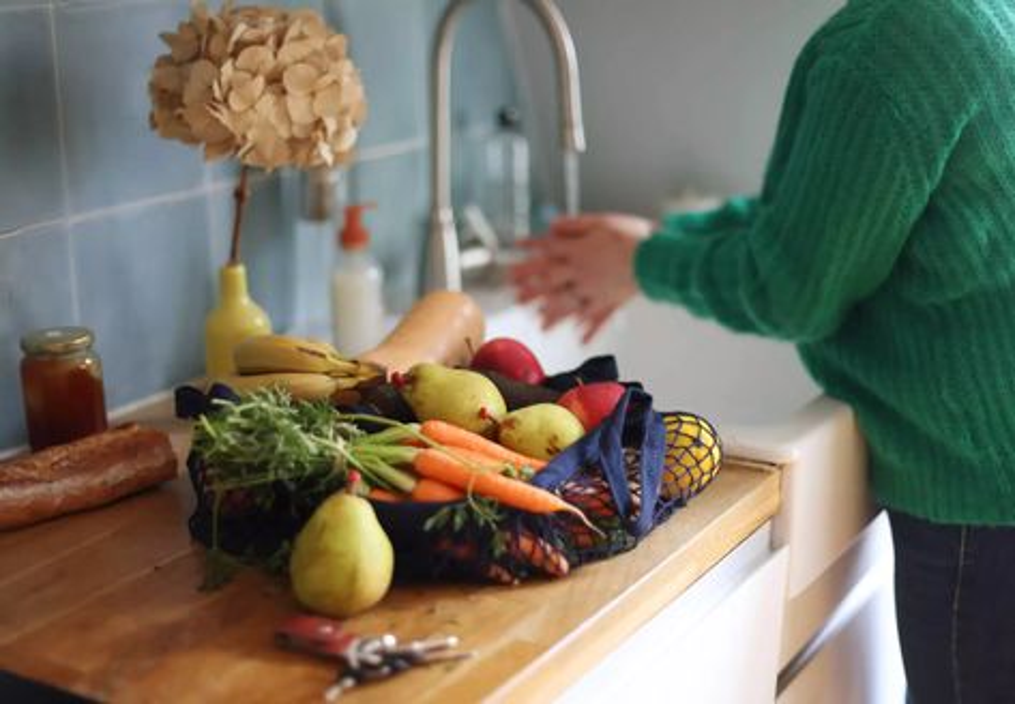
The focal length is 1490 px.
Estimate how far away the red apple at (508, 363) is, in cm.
137.9
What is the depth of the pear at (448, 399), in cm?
123.2
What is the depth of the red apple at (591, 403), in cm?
126.0
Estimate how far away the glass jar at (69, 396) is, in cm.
132.8
